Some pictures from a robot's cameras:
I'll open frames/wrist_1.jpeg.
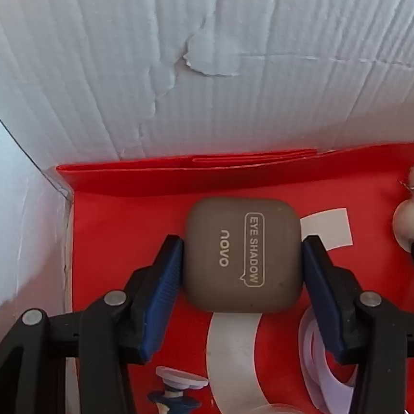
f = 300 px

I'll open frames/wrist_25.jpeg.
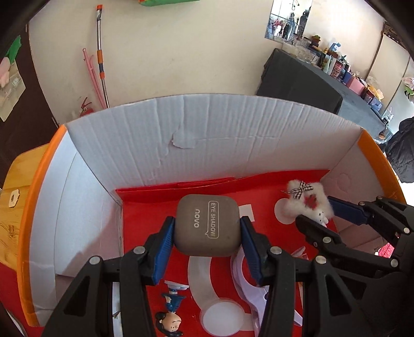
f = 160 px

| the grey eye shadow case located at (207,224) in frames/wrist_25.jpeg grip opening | 4.6 centimeters |
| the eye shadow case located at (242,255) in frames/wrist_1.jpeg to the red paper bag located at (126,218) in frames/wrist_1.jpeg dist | 5.8 centimeters |
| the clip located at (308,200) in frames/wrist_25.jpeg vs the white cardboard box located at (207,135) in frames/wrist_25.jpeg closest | the white cardboard box |
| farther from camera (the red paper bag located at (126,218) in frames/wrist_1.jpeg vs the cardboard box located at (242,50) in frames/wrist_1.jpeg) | the red paper bag |
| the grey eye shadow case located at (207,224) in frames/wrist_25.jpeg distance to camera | 10.7 centimeters |
